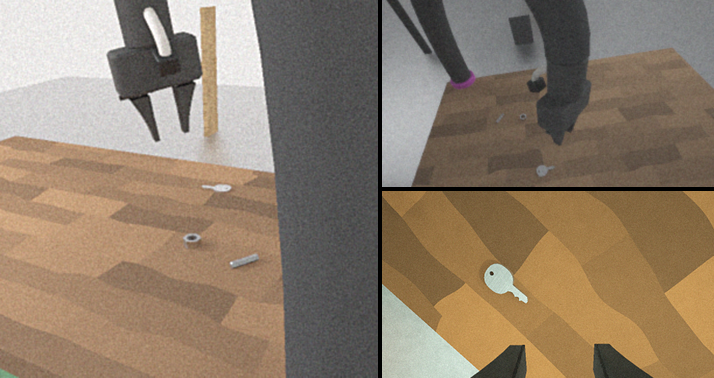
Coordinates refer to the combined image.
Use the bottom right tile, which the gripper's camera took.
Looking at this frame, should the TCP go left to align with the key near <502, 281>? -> yes
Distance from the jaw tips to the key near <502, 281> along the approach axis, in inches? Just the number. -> 3.7
